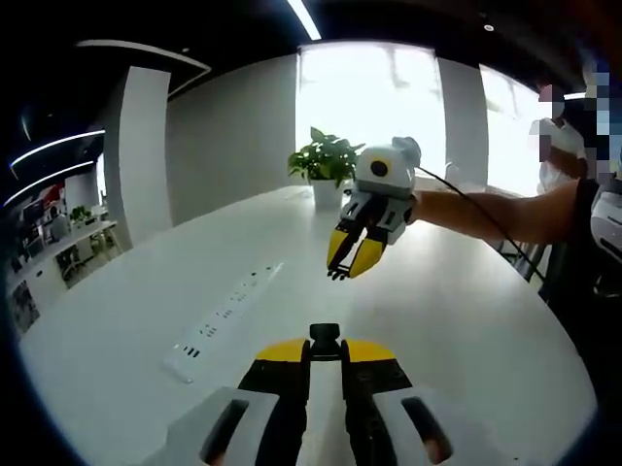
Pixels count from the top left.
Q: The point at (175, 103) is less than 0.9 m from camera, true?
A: nope
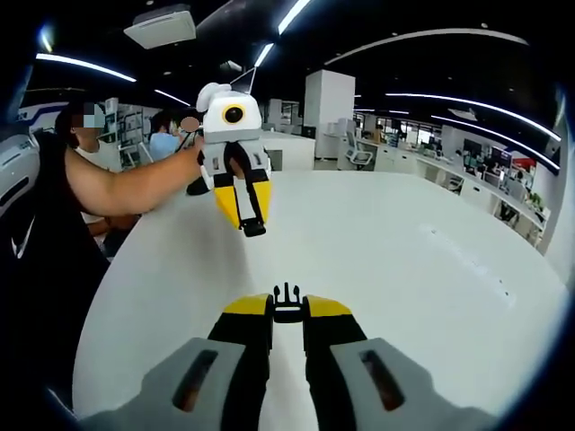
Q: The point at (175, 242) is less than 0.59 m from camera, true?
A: yep
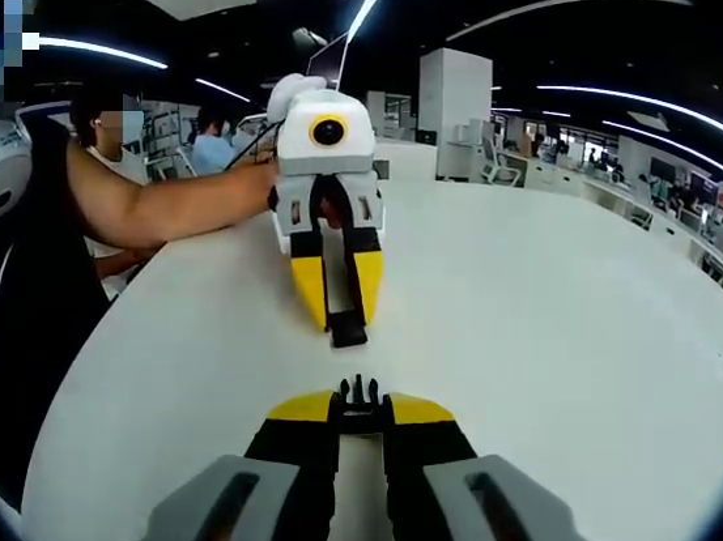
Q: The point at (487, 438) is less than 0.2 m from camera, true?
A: yep
